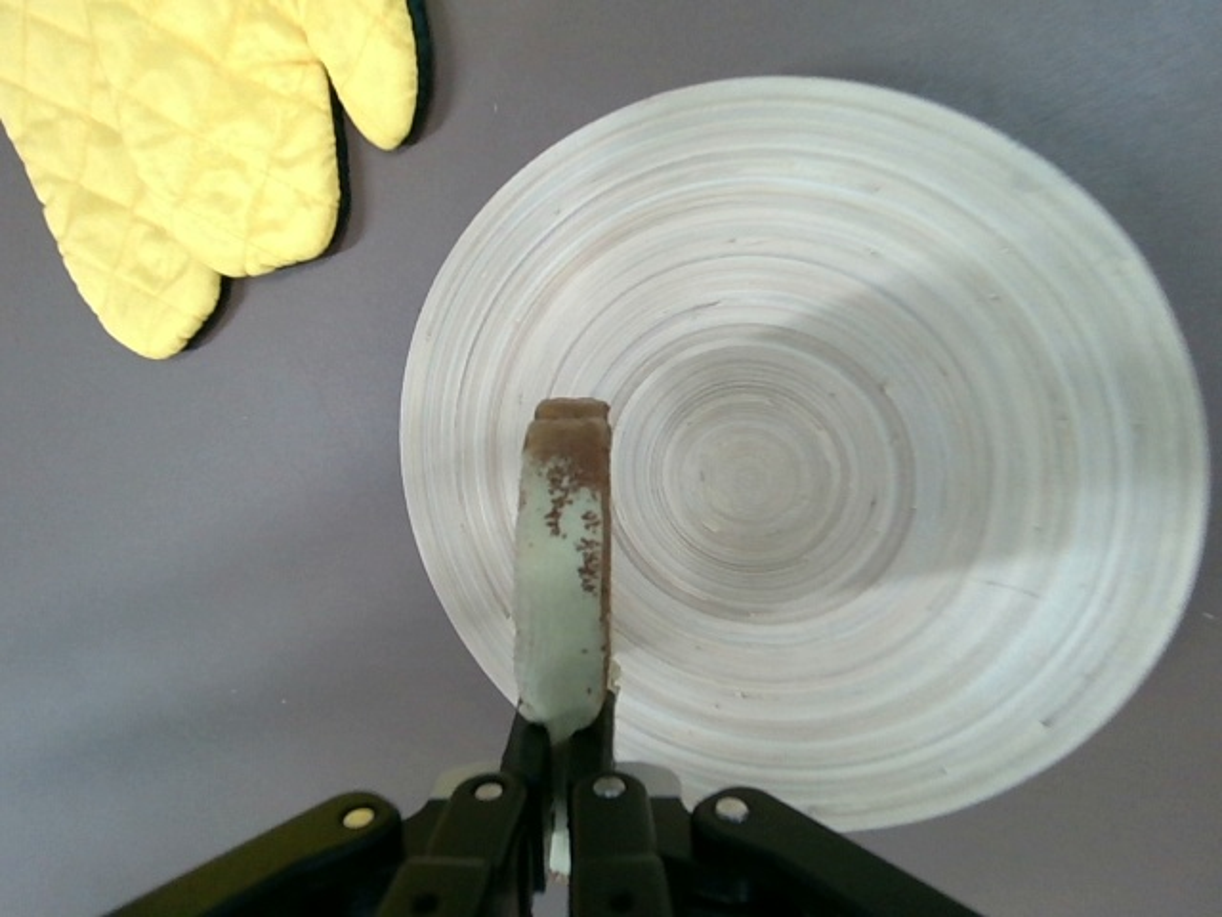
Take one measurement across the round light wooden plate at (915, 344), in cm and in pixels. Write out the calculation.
True size ≈ 29.5 cm
Edge pixels: (451, 253), (1169, 639)
Size in the image = √((1169 − 451)² + (639 − 253)²) = 815 px
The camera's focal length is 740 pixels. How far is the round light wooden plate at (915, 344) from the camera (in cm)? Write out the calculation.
Depth = focal length × true size ÷ size in the image = 740 × 29.5 ÷ 815 = 26.8 cm
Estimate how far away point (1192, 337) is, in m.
0.261
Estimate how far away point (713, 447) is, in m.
0.314
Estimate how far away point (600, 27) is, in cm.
29.5
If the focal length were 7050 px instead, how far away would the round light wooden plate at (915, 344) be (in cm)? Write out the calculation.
Depth = focal length × true size ÷ size in the image = 7050 × 29.5 ÷ 815 = 255.2 cm
